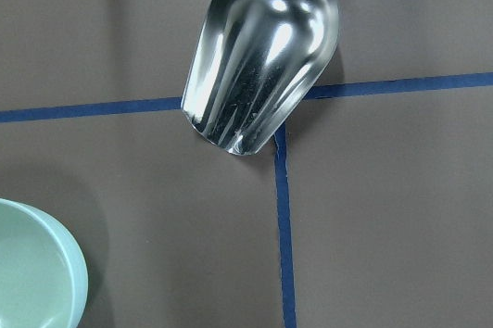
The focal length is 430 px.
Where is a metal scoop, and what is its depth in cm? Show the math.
Position in the image: (268, 41)
Opposite edges: (205, 22), (328, 61)
Size in the image = sqrt((328 - 205)**2 + (61 - 22)**2) = 129 px
Real size ~ 9.4 cm
Distance = focal length * real size / size in the image = 430 * 9.4 / 129 = 31.3 cm
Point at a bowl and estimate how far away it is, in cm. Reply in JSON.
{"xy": [37, 263], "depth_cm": 35.2}
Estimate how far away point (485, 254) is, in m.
0.322
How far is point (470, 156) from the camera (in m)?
0.326
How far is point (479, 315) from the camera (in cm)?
32.1
